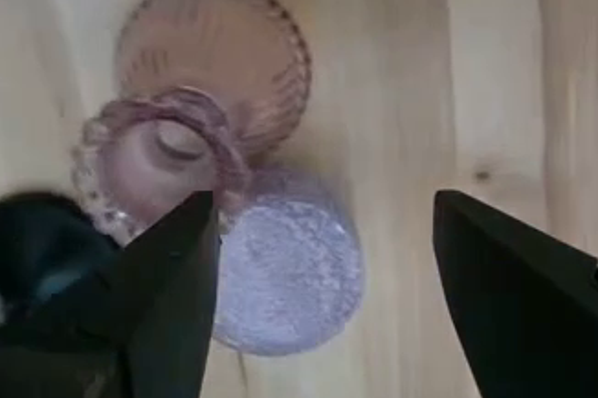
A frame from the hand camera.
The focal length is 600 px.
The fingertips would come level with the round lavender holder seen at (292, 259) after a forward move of 77 millimeters.
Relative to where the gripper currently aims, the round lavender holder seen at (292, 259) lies 8 millimeters left and 57 millimeters down.
